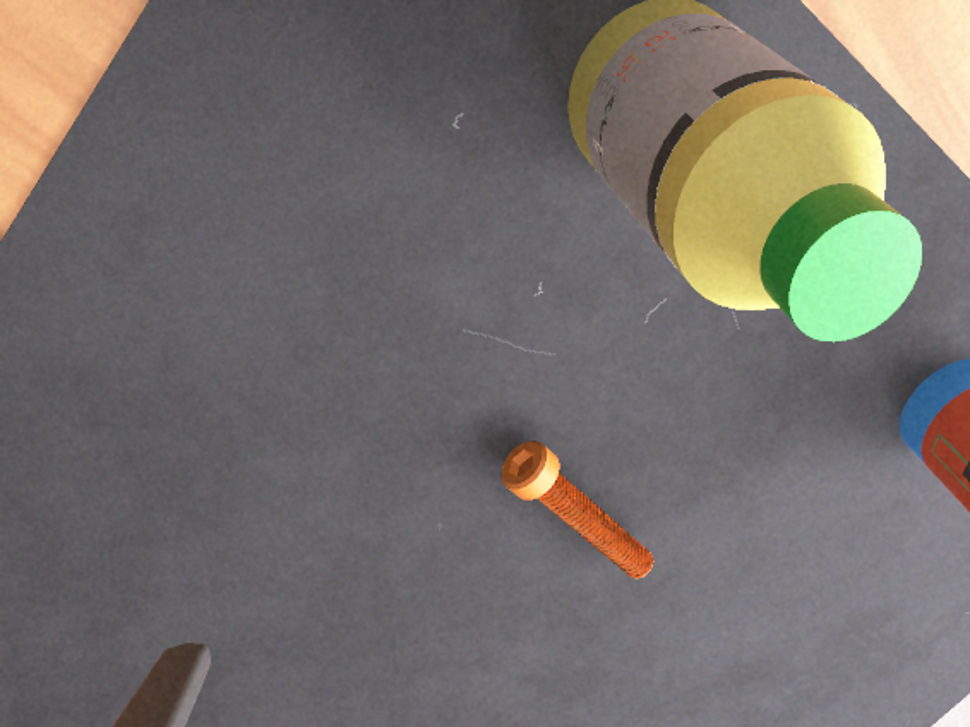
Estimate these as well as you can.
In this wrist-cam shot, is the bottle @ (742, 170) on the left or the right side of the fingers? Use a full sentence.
With the gripper as reference, the bottle @ (742, 170) sits to the right.

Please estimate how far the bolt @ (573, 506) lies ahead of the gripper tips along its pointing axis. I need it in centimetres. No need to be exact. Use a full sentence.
The gripper's remaining advance to be level with the bolt @ (573, 506) is 21 centimeters.

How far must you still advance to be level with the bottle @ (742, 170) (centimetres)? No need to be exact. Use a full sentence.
The fingertips would draw even with the bottle @ (742, 170) after a forward move of 12 centimeters.

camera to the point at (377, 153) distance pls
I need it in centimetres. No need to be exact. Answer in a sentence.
The camera's distance to the point at (377, 153) comes out to 28 centimeters.

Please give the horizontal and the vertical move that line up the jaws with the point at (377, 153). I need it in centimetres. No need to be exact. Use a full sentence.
Aligning the claw with the point at (377, 153) in the gripper's own frame takes 6 centimeters left and 1 centimeter up.

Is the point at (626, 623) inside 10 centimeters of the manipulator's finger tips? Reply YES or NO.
NO

